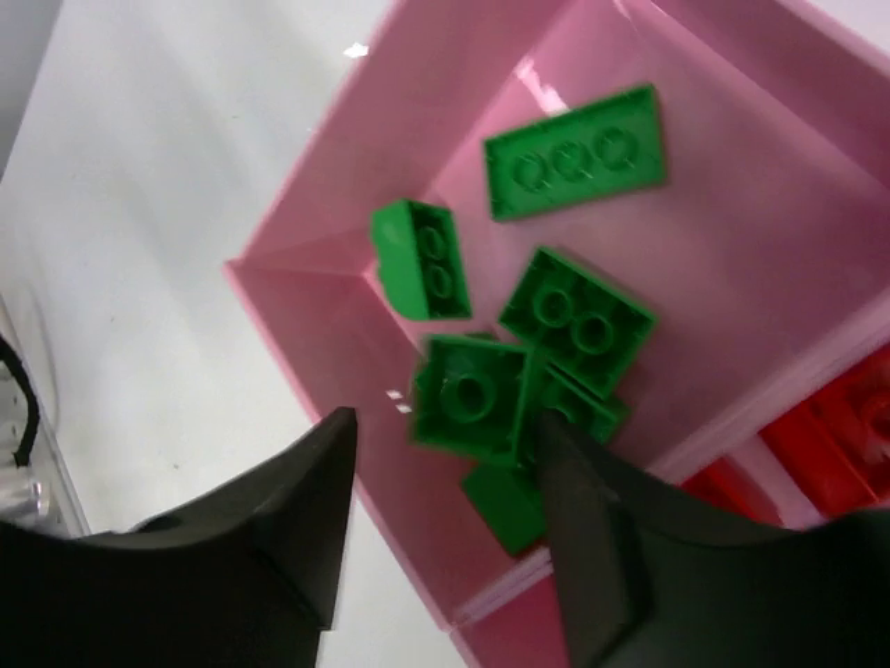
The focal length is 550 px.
[request] Rotating the image by a half turn, which half holds the green block near (591, 152), left or right?
a. left
b. right
[reply] a
[request] Drag the narrow pink bin near (758, 253) horizontally toward the nearest side edge of the frame. Which of its sides is at the front, left or right?
a. left
b. right
[reply] b
[request] If the camera were rotated 180 degrees about its viewing axis, would the green block near (591, 152) appear to the right of the gripper?
a. yes
b. no
[reply] b
